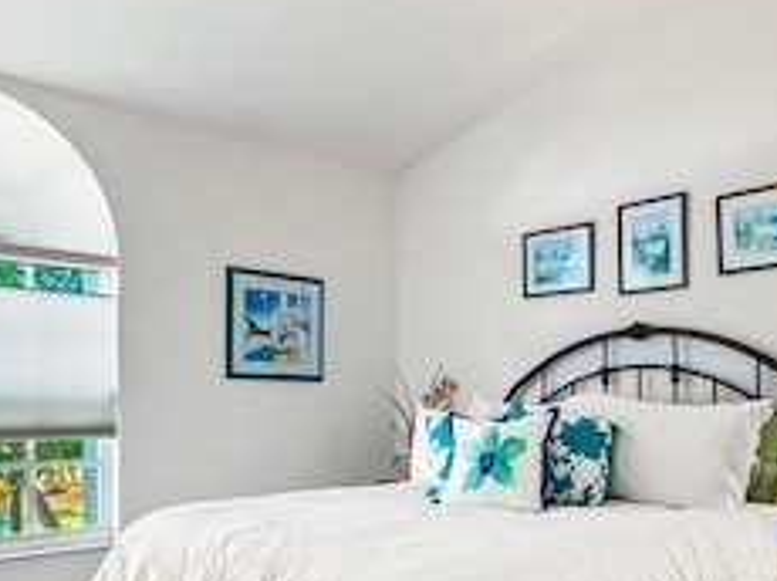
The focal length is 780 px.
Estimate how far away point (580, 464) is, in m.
2.975
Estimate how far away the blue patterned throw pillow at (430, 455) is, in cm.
323.8
